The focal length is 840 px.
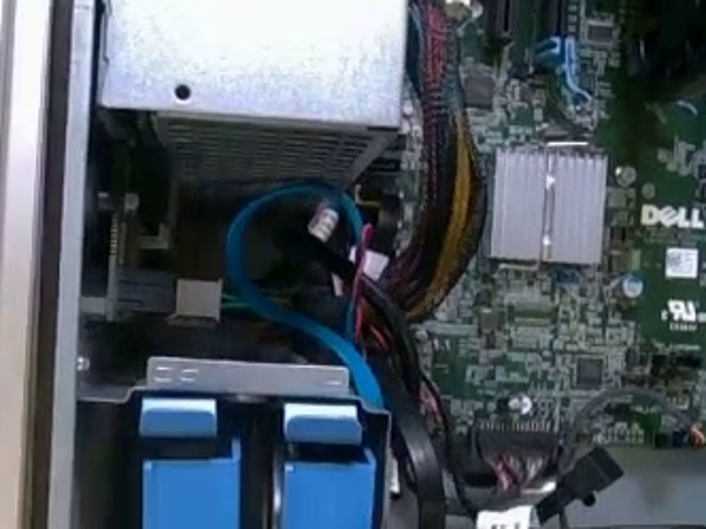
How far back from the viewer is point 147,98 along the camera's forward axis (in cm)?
17.1

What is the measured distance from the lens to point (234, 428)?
184 mm

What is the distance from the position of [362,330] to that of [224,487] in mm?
77

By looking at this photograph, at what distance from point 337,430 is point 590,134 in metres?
0.205

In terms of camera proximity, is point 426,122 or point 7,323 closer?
point 426,122

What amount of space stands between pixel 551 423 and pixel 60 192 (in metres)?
0.228

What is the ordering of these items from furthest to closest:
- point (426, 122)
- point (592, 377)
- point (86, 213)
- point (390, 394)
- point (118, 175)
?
point (592, 377)
point (426, 122)
point (390, 394)
point (118, 175)
point (86, 213)

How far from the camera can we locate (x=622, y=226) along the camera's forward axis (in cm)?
33.9

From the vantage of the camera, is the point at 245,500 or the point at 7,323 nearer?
the point at 245,500

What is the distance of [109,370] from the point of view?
0.193 m

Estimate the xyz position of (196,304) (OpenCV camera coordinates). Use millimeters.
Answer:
(-43, 11, 228)

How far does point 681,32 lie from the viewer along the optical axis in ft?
0.965

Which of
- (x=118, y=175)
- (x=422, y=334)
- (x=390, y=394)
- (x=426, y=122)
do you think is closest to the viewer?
(x=118, y=175)

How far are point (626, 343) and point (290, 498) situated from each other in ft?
0.657

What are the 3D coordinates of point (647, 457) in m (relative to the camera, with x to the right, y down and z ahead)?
(0.121, 0.080, 0.349)

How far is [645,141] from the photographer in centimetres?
34.3

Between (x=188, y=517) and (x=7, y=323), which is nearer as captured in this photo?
(x=188, y=517)

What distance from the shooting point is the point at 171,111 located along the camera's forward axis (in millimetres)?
172

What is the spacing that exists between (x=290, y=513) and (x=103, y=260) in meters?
0.071

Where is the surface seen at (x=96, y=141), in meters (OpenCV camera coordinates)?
(-0.053, -0.025, 0.174)

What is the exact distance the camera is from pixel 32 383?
1.053 ft

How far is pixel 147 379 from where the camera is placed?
7.01 inches

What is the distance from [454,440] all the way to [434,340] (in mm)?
40
